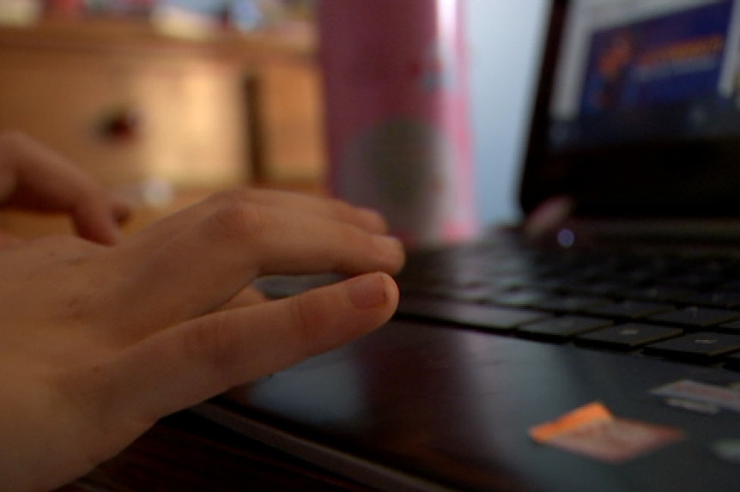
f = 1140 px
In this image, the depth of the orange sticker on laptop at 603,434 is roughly 26.3 cm.
